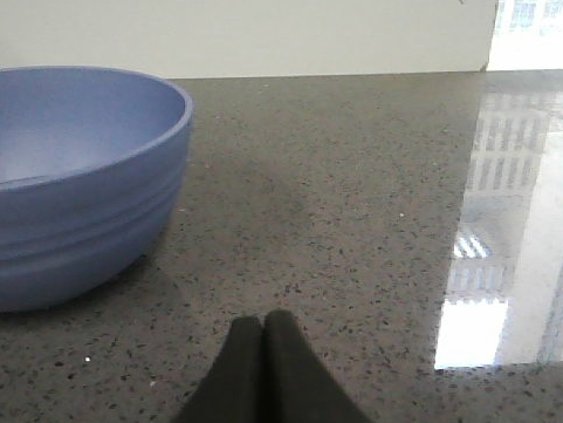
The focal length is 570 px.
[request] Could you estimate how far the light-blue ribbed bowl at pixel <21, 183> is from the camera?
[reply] The camera is 17.0 cm from the light-blue ribbed bowl at pixel <21, 183>.
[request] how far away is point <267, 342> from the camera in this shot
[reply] Looks like 9.9 cm.
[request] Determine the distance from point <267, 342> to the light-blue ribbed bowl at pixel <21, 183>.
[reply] Straight line: 10.8 cm.
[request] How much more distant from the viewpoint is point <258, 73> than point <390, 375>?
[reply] The gap is 36.4 cm.
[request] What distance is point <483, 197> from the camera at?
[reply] 33.5 cm or so.
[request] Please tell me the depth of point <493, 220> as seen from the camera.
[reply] 31.1 cm or so.
